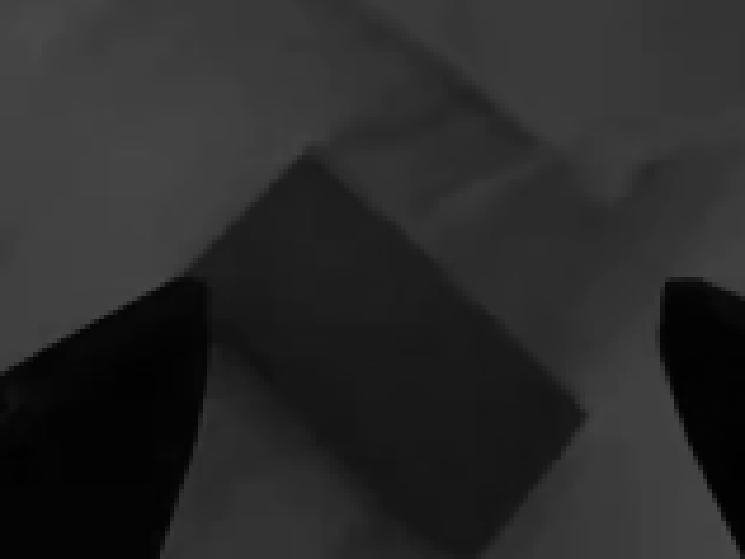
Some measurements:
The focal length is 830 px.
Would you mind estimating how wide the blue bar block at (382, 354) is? Approx. 1.2 in.
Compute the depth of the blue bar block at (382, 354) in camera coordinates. Approx. 5.0 in.
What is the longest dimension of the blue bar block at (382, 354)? Approx. 2.4 in.
